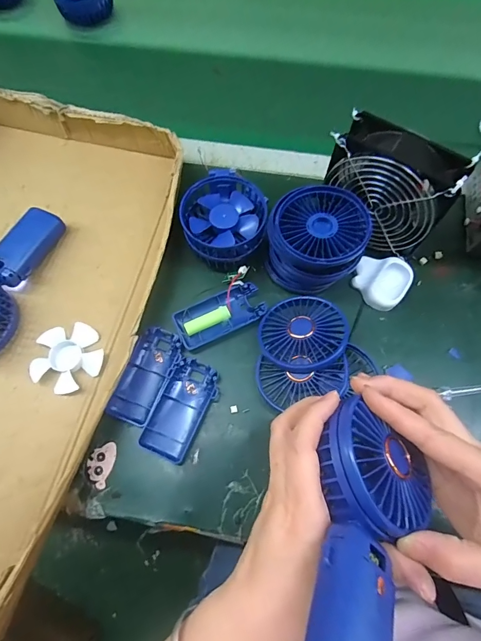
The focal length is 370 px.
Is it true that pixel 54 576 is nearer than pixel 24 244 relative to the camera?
No

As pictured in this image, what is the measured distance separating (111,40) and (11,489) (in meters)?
0.651

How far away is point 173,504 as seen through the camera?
1.083 feet

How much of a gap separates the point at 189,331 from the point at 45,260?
0.192 m

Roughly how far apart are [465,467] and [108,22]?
0.772 meters

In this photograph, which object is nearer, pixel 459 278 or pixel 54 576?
pixel 459 278

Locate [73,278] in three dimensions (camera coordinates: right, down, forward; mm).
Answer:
(-185, -47, 411)

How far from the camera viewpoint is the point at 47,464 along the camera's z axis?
0.341 meters

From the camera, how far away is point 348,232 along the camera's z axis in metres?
0.345

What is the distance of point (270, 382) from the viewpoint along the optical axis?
1.187 ft

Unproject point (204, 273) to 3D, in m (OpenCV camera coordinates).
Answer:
(-0.042, -0.055, 0.435)

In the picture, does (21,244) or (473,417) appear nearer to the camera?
(473,417)

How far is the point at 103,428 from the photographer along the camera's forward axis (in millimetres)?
357

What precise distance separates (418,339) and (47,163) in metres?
0.494

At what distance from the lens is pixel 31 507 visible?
0.327m

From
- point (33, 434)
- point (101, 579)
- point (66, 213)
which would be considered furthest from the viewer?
point (101, 579)

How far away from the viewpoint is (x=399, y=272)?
0.400 metres

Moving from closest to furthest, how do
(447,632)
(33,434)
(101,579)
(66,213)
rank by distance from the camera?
(447,632), (33,434), (66,213), (101,579)

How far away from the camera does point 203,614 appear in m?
0.232

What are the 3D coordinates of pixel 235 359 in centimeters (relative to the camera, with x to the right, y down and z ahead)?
(-0.5, 4.1, 38.1)

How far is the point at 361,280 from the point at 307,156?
0.184m

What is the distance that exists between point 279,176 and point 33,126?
0.322 meters

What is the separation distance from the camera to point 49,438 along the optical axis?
0.348 metres
